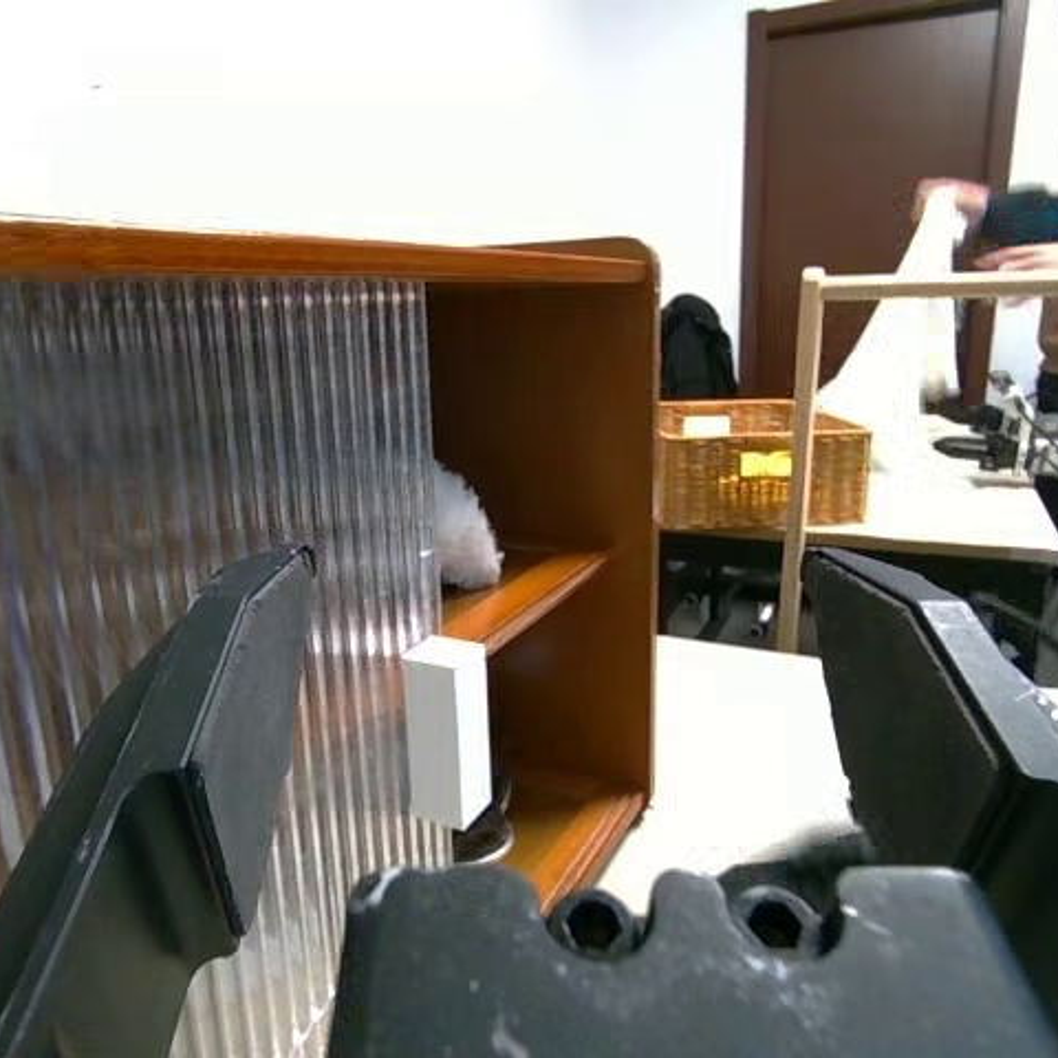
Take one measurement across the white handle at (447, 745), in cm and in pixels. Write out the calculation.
Physical size ~ 7.4 cm
Edge pixels: (444, 637), (450, 827)
Size in pixels = sqrt((450 - 444)**2 + (827 - 637)**2) = 190 px
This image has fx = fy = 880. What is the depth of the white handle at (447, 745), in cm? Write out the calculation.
Depth = focal length * physical size / size in pixels = 880 * 7.4 / 190 = 34.3 cm
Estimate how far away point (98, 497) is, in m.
0.205
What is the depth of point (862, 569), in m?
0.101
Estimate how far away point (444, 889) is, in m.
0.063
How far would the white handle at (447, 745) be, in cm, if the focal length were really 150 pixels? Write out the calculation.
Depth = focal length * physical size / size in pixels = 150 * 7.4 / 190 = 5.8 cm
